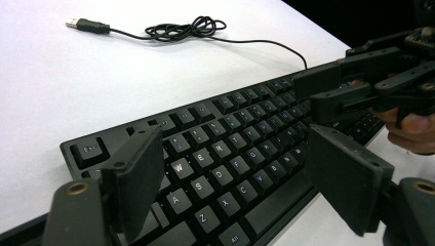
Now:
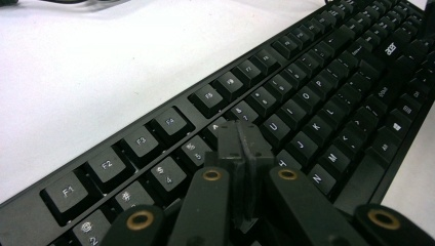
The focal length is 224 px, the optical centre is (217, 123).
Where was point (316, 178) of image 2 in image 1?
[286, 158]
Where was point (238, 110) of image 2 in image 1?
[242, 113]
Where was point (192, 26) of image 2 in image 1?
[215, 66]
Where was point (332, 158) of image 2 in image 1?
[297, 150]
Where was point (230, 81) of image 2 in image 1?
[238, 97]
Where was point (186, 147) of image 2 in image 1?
[210, 124]
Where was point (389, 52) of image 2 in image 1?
hidden
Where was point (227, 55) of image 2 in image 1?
[236, 87]
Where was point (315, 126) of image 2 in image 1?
[288, 132]
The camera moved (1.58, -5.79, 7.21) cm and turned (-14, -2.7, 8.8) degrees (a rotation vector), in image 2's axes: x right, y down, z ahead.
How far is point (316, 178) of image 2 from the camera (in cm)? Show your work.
Same point in image 1: (286, 158)
Lens distortion: small
With the camera's turn undone = (286, 158) rotated by (14, 2.7, -8.8) degrees = (298, 91)
Disparity in y = 91 - 178 = -87 px
Pixels from centre = 91 - 123 = -32 px
Depth = (focal length * move down - pixels from centre * move ahead) / disparity = (224 * (-5.79) - (-32) * 7.21) / (-87) = (-1296.96 - (-230.72)) / (-87) = -1066.24 / (-87) = 12.3 cm
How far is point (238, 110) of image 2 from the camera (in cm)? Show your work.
Same point in image 1: (242, 113)
Lens distortion: small
With the camera's turn undone = (242, 113) rotated by (14, 2.7, -8.8) degrees = (248, 52)
Disparity in y = 52 - 110 = -58 px
Pixels from centre = 52 - 123 = -71 px
Depth = (focal length * move down - pixels from centre * move ahead) / disparity = (224 * (-5.79) - (-71) * 7.21) / (-58) = (-1296.96 - (-511.91)) / (-58) = -785.05 / (-58) = 13.5 cm
